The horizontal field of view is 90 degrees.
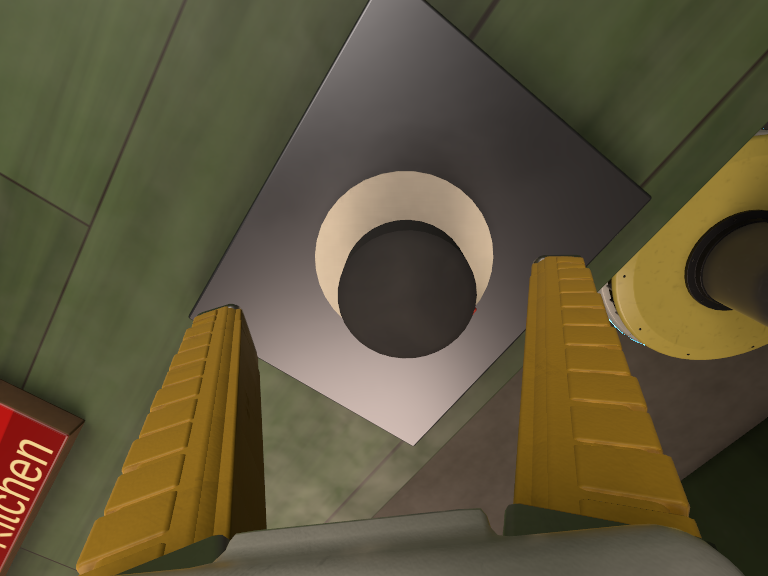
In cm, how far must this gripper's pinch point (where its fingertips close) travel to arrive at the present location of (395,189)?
7.6

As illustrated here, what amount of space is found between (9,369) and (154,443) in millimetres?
299

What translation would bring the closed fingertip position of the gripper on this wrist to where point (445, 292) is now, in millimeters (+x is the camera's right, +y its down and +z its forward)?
(26, -7, 3)

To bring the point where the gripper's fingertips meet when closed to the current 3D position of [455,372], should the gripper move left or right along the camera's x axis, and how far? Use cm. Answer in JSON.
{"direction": "right", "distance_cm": 4.6}

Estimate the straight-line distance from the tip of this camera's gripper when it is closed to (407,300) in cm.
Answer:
1.1

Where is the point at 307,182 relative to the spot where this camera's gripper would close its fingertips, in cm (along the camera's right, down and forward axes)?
(-4.3, -6.7, 4.3)

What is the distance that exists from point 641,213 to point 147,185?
0.30m

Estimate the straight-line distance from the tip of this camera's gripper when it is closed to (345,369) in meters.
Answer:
0.10

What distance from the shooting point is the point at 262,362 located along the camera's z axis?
0.905 ft

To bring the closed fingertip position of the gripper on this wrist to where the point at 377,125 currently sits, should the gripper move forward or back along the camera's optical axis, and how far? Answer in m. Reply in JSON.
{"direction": "forward", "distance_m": 0.031}

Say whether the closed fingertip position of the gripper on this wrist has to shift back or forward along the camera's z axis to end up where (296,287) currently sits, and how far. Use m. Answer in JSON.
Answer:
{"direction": "forward", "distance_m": 0.066}

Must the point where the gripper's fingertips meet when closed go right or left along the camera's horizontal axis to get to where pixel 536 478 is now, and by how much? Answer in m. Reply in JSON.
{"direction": "right", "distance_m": 0.024}

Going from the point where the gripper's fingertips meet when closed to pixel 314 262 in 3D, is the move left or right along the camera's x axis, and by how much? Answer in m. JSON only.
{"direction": "left", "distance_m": 0.043}

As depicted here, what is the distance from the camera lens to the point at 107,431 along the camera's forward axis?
0.30 meters

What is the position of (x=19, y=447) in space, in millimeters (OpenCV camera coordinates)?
(-271, 119, 286)

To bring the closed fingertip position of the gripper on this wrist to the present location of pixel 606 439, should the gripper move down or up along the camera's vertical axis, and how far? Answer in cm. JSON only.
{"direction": "down", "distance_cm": 1.7}

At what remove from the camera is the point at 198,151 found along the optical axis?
0.22 metres

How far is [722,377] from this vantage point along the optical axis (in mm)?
1135

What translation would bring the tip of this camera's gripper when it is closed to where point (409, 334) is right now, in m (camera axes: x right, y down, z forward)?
(0.010, 0.012, 0.011)

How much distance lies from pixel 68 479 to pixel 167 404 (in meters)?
0.33
